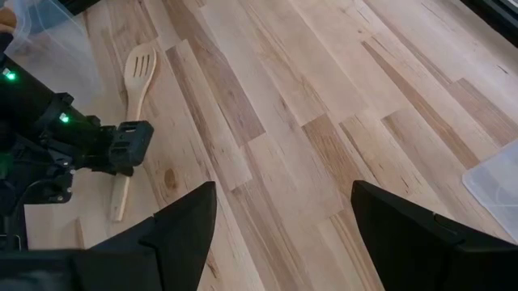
[INFO] left or right from the fingertips to the wooden spatula at (141, 63): Left
[INFO] the wooden spatula at (141, 63) ahead of fingertips along the tool axis: 38.5 cm
[INFO] Wrist-cam up/down from the gripper axis toward the wooden spatula at (141, 63): Up
